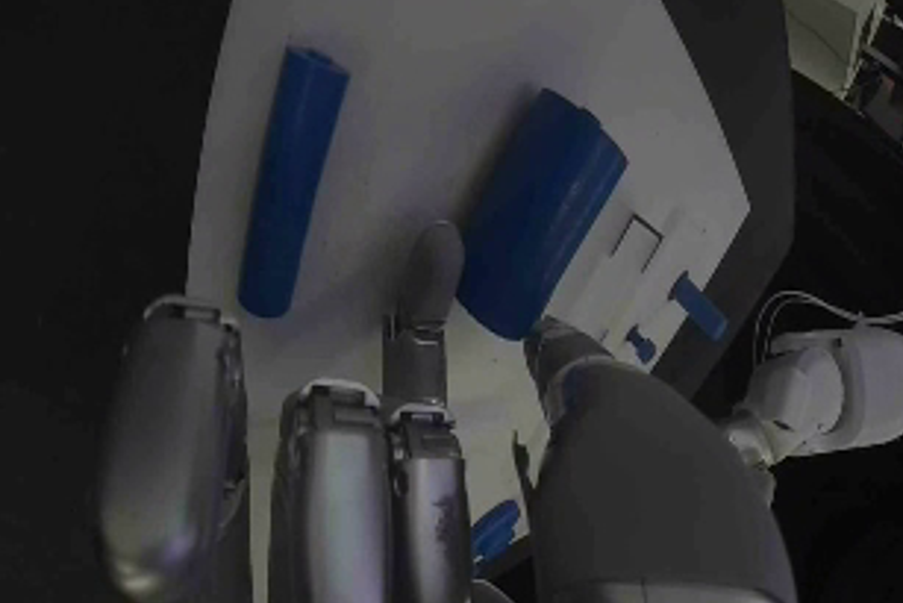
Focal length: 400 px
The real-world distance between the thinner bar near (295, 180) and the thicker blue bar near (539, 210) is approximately 65 millimeters.
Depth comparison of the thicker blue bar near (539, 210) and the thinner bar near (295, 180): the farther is the thicker blue bar.
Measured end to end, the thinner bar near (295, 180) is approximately 49 millimeters.
